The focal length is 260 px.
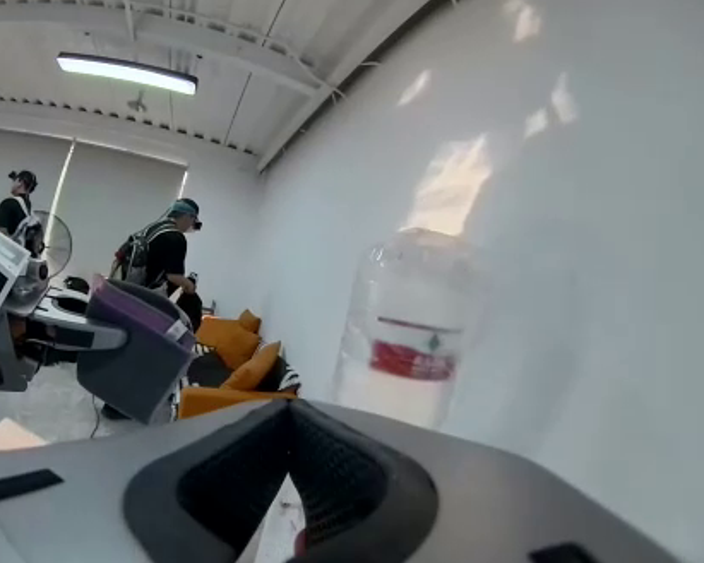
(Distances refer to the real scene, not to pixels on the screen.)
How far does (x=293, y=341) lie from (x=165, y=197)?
276.6cm

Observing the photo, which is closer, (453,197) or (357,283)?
(357,283)

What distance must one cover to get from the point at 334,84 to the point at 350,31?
1.318 ft

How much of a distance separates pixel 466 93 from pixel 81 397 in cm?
313.9

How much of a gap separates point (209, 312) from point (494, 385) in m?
3.27

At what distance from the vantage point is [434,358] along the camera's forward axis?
1.550 ft

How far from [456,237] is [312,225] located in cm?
118.8

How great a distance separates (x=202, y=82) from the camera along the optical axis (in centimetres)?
177.9

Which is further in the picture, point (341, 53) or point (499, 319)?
point (341, 53)

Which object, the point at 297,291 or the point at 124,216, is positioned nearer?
the point at 297,291

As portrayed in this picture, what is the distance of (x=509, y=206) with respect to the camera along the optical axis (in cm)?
72.9

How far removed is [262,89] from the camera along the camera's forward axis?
194.4cm

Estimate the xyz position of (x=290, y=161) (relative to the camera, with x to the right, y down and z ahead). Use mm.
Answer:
(-634, -1307, 2575)

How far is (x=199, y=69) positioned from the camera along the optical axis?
1.60 metres

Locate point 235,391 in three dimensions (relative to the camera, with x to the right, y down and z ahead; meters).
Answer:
(-0.637, 0.635, 1.306)

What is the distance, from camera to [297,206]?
7.083ft

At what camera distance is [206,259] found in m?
2.99

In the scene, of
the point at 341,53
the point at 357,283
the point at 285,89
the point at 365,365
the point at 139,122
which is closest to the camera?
the point at 365,365

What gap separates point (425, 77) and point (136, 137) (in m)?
3.55

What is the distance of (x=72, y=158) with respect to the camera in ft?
6.54

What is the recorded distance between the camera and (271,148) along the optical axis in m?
2.74

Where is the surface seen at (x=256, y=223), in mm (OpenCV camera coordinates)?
(-1299, -804, 3308)

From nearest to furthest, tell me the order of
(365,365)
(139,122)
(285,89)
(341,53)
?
(365,365), (341,53), (285,89), (139,122)
